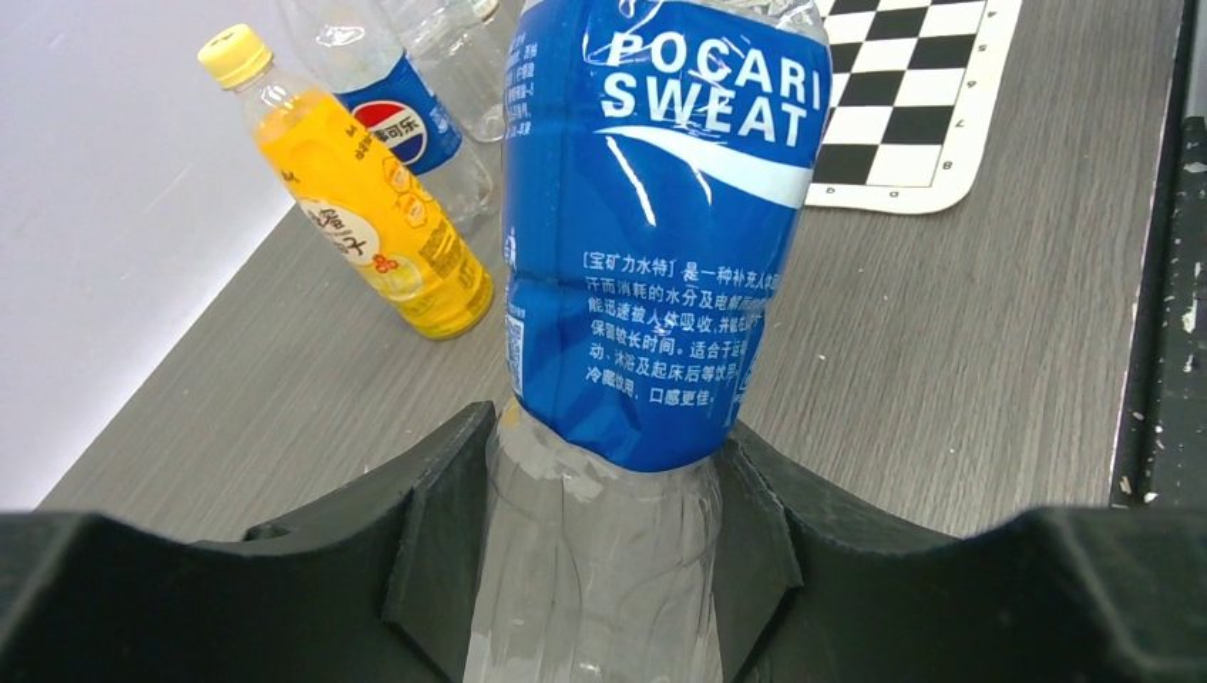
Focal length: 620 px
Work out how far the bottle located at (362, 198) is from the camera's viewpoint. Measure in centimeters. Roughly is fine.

35

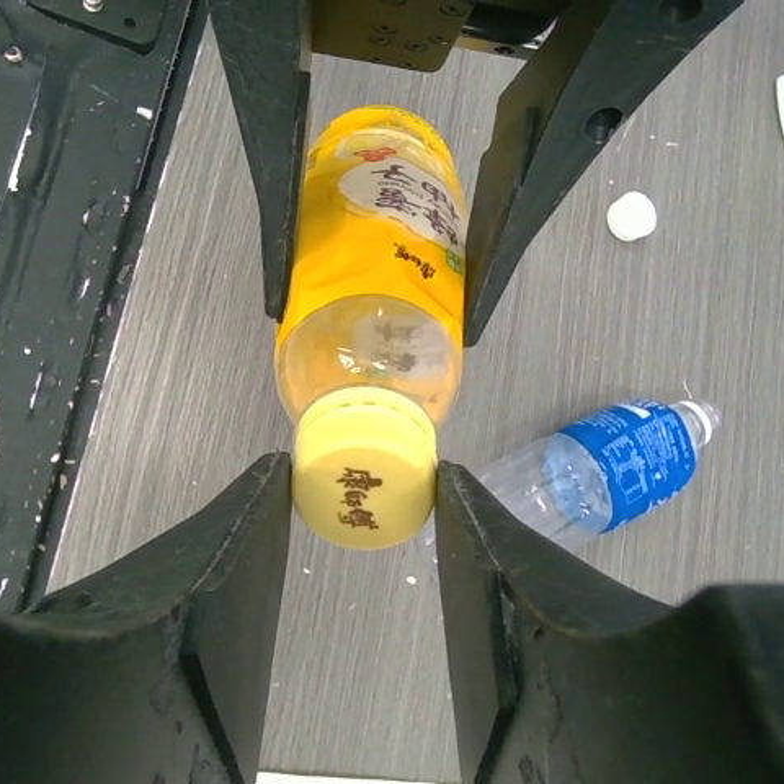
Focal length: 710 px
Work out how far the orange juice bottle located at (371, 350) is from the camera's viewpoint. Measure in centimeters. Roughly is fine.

17

